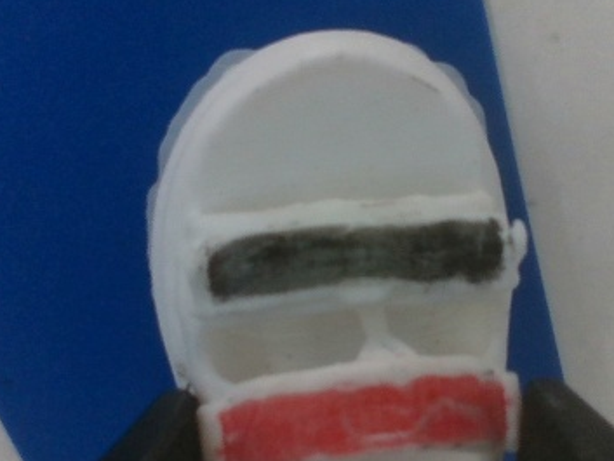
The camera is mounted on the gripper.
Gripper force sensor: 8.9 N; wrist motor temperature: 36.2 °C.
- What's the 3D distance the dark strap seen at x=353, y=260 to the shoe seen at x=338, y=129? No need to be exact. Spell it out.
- twenty millimetres
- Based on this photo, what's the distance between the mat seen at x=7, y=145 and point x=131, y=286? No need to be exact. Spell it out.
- thirty-two millimetres
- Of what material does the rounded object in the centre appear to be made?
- It appears to be made of moulded plastic or a rubber-like material.
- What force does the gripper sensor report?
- 8.9 N.
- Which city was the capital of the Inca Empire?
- The capital of the Inca Empire was Cusco.
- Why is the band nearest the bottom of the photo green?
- It is not green; it is red.
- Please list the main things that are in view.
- A white rounded shoe-like object with dark and red bands, a blue surface, a pale surface, and dark gripper tips.
